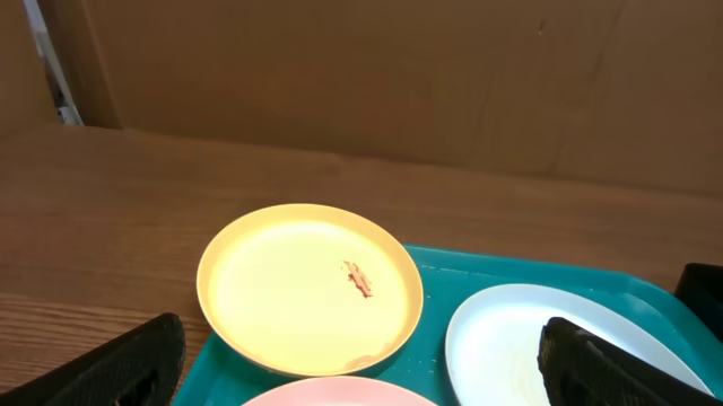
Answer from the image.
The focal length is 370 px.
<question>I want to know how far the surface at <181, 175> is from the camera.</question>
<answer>Approx. 50.4 centimetres.</answer>
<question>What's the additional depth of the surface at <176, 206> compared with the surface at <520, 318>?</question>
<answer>Approx. 11.3 centimetres.</answer>
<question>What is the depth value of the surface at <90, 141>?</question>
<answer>Approx. 57.0 centimetres.</answer>
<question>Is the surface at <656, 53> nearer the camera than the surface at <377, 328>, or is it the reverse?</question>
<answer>The surface at <377, 328>.</answer>
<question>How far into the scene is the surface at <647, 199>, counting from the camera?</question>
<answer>Approx. 58.2 centimetres.</answer>
